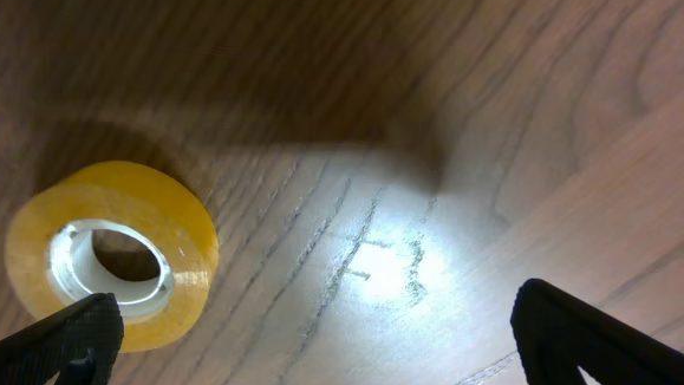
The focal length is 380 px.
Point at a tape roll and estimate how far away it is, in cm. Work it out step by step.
Location: (118, 196)
Edges: (18, 213), (208, 288)
Span in the image = √((208 - 18)² + (288 - 213)²) = 204 px
Real span ≈ 5.3 cm
Depth = focal length × real span / span in the image = 380 × 5.3 / 204 = 9.9 cm
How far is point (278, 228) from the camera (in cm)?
12.2
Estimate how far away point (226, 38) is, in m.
0.102
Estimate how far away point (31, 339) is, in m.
0.069
